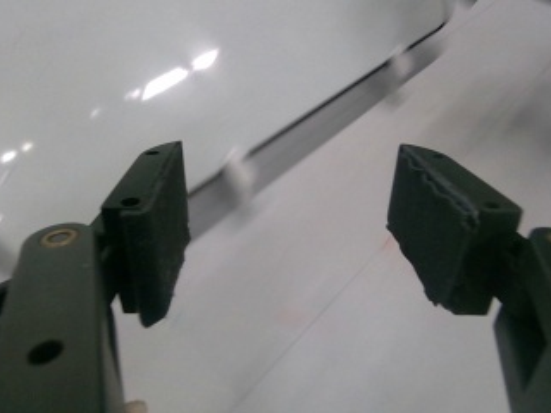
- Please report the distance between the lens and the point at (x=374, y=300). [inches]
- 8.0 in
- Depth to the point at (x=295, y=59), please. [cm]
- 23.8 cm
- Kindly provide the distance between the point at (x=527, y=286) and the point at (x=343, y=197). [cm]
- 17.5 cm
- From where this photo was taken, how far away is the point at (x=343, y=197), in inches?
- 9.6 in
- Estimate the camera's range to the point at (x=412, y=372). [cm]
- 18.3 cm
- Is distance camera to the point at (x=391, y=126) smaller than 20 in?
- yep
